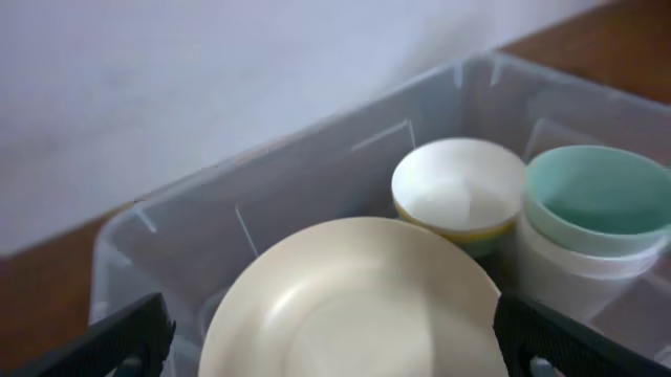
The approach depth from the fingertips to the bowl at (458,190) is about 25.2 cm.
Projected onto the approach axis, the distance from the fingertips to the plate at (351,305) comes to 14.5 cm.
To line up with the teal cup at (599,205), the gripper must shift right.
